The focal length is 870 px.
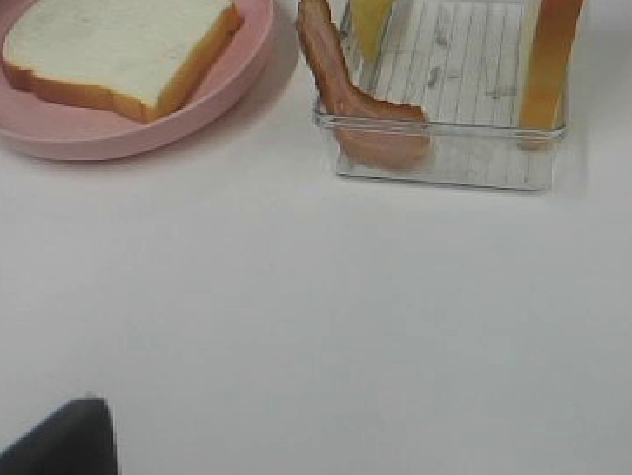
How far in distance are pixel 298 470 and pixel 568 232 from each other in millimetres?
186

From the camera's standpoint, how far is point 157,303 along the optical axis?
448 millimetres

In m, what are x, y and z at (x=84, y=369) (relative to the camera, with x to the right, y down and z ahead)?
(-0.110, 0.063, 0.427)

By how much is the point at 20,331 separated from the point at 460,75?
11.49 inches

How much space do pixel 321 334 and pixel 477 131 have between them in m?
0.131

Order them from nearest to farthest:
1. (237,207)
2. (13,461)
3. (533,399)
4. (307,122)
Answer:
(13,461)
(533,399)
(237,207)
(307,122)

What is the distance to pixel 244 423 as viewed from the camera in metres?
0.399

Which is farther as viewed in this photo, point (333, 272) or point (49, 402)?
point (333, 272)

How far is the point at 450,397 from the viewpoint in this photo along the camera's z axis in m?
0.395

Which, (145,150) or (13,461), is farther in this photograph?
(145,150)

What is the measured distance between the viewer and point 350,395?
0.401 metres

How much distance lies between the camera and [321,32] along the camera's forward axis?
451 mm

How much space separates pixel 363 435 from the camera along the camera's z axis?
387mm

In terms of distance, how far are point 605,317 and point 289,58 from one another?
0.267 metres

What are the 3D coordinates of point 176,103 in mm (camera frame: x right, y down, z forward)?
(-83, -80, 527)

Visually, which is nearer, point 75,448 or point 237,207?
point 75,448

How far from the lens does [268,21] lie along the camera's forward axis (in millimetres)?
539

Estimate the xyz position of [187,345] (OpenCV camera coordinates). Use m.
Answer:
(-0.062, 0.052, 0.429)

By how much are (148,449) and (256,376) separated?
0.187 feet

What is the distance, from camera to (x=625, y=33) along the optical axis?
1.791 ft

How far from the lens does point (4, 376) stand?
43.0 cm

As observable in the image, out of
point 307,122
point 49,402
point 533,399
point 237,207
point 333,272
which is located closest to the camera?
point 533,399

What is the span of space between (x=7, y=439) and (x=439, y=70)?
0.319 m
